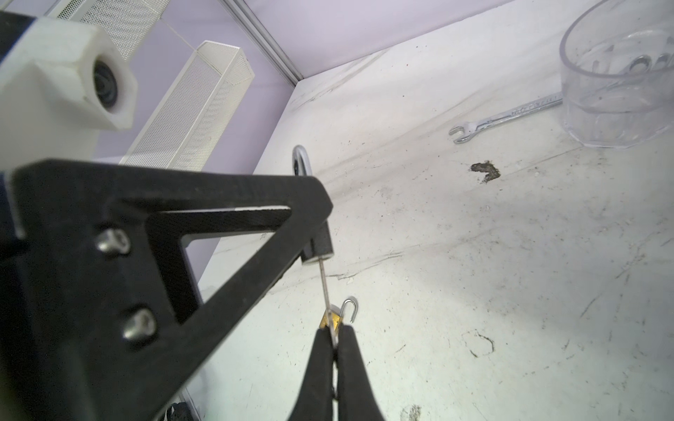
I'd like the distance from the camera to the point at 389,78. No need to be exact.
444 mm.
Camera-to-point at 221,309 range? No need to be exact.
64 mm.
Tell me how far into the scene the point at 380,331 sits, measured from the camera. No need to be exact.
263 mm.
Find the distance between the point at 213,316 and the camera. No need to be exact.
62 mm.
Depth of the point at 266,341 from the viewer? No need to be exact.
354 mm.
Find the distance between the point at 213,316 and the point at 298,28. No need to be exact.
682 mm.
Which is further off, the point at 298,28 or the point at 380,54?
The point at 298,28.
